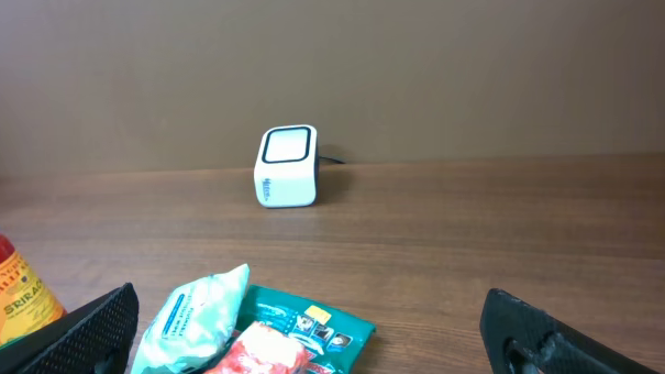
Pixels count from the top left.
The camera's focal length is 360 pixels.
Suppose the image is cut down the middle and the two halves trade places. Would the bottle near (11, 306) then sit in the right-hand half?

yes

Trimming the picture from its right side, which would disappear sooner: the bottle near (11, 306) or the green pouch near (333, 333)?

the green pouch

